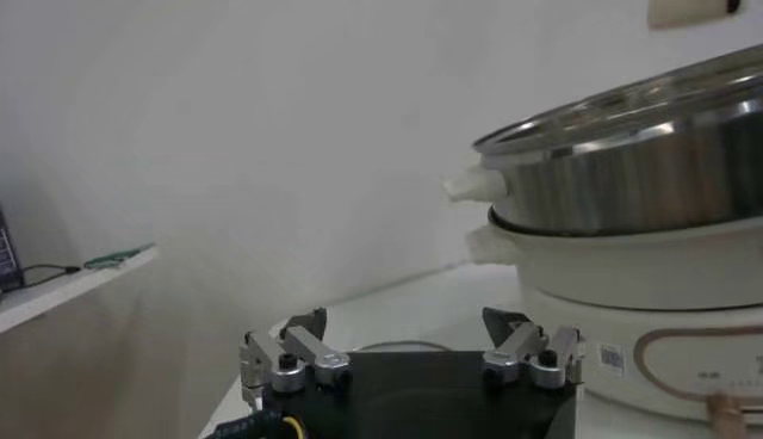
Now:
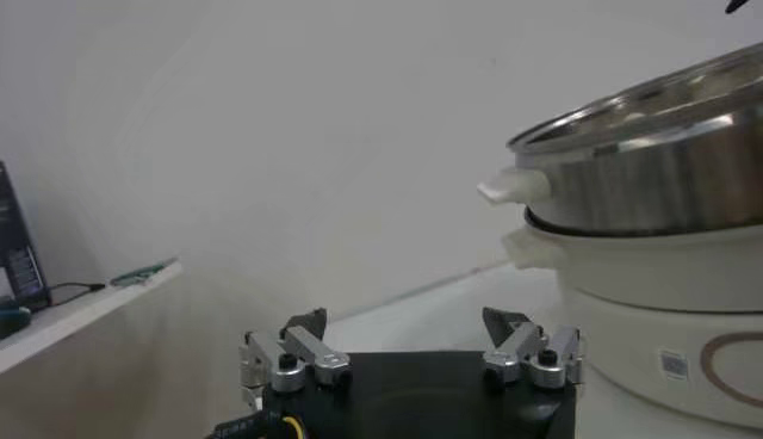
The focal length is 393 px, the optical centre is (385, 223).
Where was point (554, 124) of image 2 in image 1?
[521, 127]
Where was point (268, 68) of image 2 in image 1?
[252, 58]
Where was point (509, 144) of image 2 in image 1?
[474, 145]
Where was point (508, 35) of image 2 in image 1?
[489, 36]
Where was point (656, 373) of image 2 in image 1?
[595, 366]
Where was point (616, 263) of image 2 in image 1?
[563, 261]
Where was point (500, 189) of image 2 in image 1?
[461, 187]
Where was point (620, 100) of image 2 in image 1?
[585, 106]
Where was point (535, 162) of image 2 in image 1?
[496, 163]
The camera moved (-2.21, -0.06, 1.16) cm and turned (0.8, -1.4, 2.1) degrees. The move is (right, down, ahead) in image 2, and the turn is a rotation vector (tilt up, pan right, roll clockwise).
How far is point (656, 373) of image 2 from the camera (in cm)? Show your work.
In image 1: (595, 366)
Lens distortion: small
Without the rotation = (595, 366) rotated by (-0.8, 1.4, -2.1) degrees = (614, 366)
Shift in x = 614 - 656 = -42 px
Pixels from centre = 614 - 385 = 229 px
Depth = (focal length · move right - pixels from centre · move ahead) / shift = (393 · (-2.21) - 229 · 1.16) / (-42) = (-868.53 - 265.64) / (-42) = -1134.17 / (-42) = 27.0 cm
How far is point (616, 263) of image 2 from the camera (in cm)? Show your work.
In image 1: (563, 261)
Lens distortion: small
Without the rotation = (563, 261) rotated by (-0.8, 1.4, -2.1) degrees = (576, 260)
Shift in x = 576 - 616 = -40 px
Pixels from centre = 576 - 385 = 191 px
Depth = (focal length · move right - pixels from centre · move ahead) / shift = (393 · (-2.21) - 191 · 1.16) / (-40) = (-868.53 - 221.56) / (-40) = -1090.09 / (-40) = 27.3 cm
